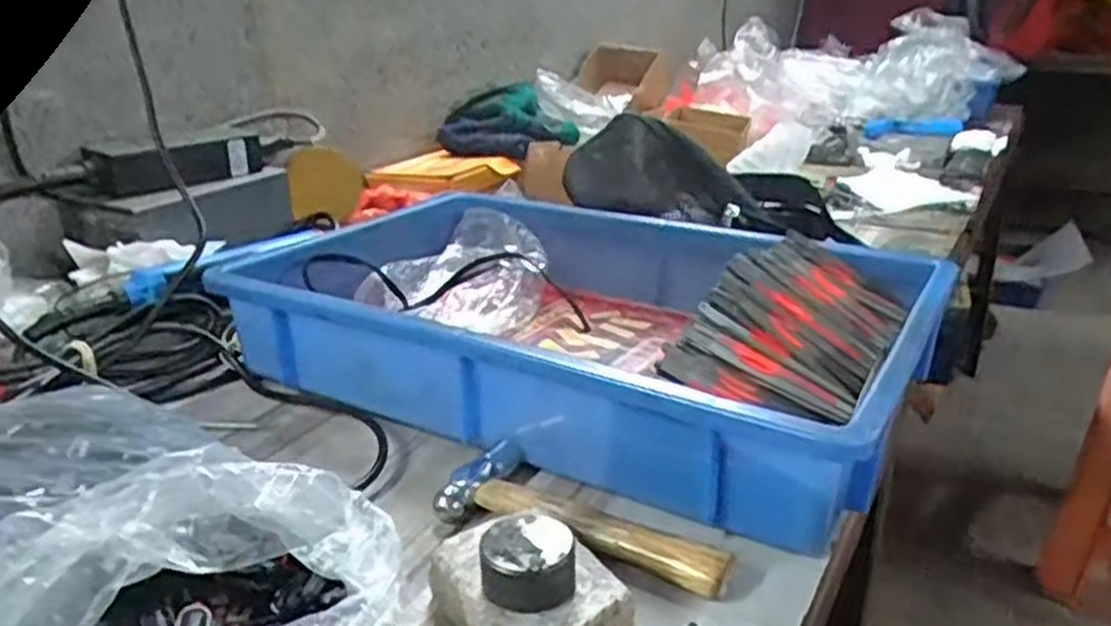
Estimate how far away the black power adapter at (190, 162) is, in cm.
69.4
